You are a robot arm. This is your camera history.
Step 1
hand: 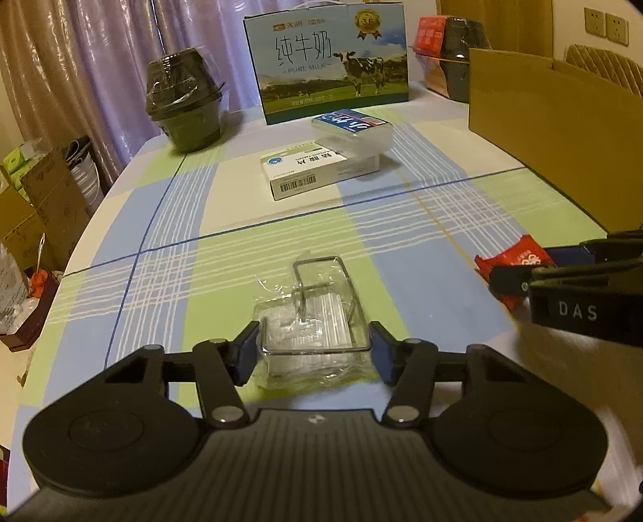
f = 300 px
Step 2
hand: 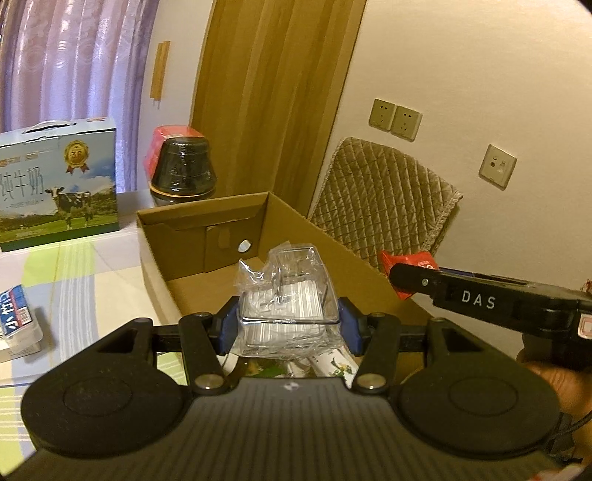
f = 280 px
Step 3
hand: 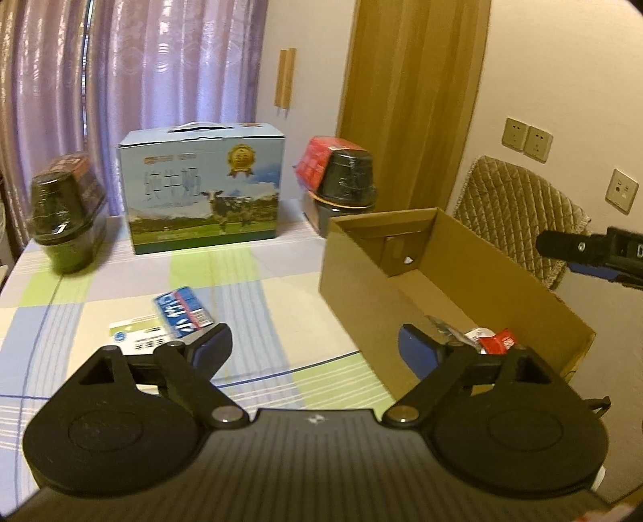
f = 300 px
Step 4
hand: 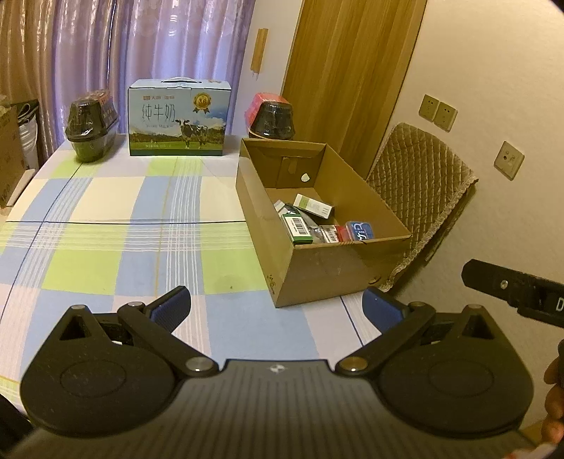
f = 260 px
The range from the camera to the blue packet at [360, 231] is 45.8 centimeters.
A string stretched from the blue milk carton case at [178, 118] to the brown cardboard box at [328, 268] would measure 54.8 centimeters.
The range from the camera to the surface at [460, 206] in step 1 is 25.6 centimeters.
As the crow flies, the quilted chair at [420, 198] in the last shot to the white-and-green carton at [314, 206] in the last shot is 53.4 centimeters.
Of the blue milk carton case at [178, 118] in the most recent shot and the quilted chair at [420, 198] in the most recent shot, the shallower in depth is the blue milk carton case.
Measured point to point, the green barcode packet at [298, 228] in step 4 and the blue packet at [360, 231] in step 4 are 15.5 centimeters apart.
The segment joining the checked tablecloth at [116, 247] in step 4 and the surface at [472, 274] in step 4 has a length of 50.4 centimeters.
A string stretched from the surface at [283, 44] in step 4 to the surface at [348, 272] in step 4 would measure 82.1 centimeters.
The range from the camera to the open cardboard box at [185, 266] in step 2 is 40.2 centimeters.
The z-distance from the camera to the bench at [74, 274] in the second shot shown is 34.1 centimeters.
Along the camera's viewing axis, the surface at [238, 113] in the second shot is 67.2 centimeters out.
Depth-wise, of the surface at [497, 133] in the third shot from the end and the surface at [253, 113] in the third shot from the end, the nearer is the surface at [497, 133] in the third shot from the end.
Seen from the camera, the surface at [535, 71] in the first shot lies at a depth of 21.2 centimeters.
